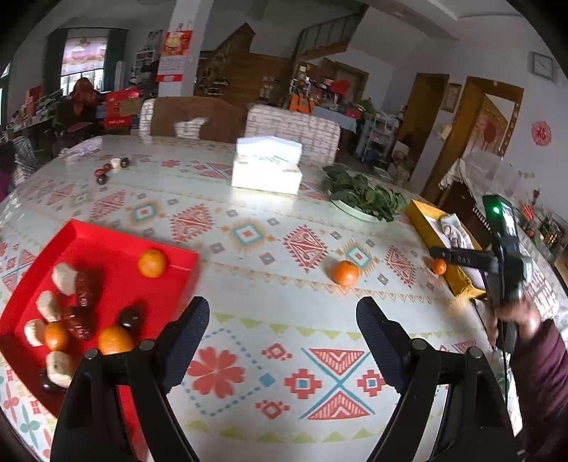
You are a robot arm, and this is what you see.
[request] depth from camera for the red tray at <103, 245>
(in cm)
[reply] 23.1 centimeters
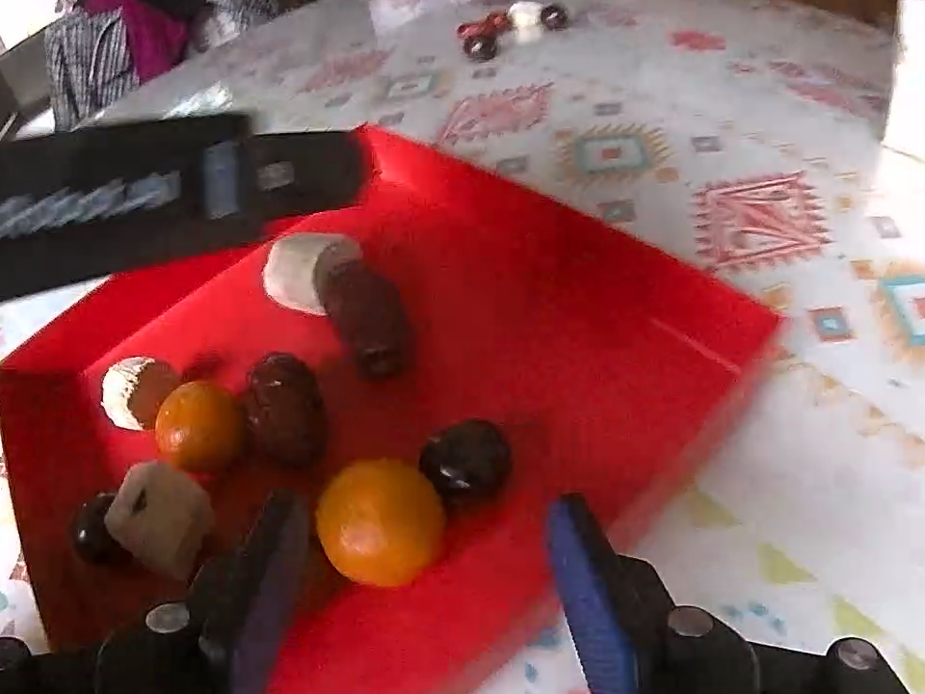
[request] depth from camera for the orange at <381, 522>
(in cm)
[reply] 14.5 centimeters
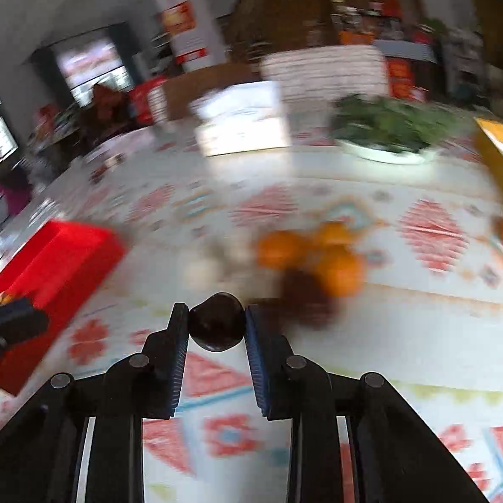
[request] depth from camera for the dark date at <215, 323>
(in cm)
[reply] 11.2 centimeters
